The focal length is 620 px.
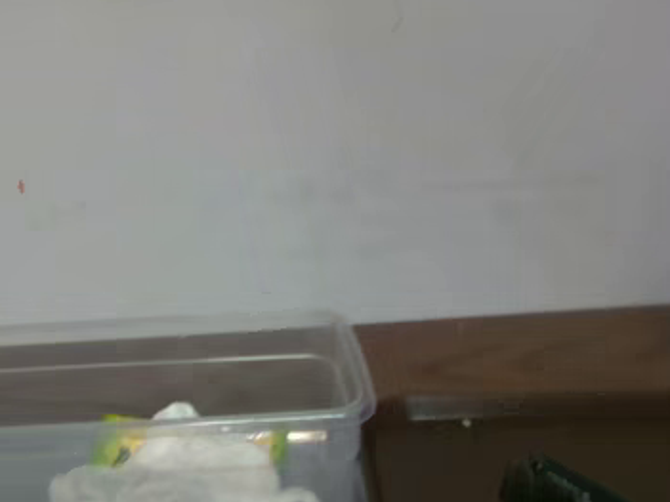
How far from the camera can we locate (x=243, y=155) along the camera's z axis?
0.585m

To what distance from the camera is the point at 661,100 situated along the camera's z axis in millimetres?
642

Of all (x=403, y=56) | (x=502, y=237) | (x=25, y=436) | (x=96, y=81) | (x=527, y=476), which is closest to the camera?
(x=527, y=476)

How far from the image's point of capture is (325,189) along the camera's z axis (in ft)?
1.996

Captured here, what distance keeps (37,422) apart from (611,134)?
579 millimetres

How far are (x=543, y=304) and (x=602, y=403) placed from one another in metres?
0.195

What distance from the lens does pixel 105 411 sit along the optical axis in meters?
0.434

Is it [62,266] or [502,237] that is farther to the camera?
[502,237]

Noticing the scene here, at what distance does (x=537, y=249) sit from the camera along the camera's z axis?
66.7cm

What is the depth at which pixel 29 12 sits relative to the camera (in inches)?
20.37

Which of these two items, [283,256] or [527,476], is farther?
[283,256]

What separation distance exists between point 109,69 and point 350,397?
373 mm

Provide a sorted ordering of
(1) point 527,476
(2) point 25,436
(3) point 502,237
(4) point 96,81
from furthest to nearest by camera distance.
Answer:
(3) point 502,237
(4) point 96,81
(2) point 25,436
(1) point 527,476

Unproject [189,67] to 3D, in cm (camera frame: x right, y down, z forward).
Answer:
(-13.2, -16.6, 55.4)

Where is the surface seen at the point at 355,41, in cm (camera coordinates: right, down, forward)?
(1.6, -18.9, 57.3)

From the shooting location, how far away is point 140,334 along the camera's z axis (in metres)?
0.426

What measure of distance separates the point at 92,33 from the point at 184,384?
324mm

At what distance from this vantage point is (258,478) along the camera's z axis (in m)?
0.326

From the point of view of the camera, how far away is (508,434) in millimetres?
472

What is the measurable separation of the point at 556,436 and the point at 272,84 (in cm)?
37.3

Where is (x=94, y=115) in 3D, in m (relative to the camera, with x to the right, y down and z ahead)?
(-0.222, -0.126, 0.551)

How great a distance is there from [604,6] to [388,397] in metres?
0.405

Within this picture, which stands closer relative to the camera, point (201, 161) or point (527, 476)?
point (527, 476)
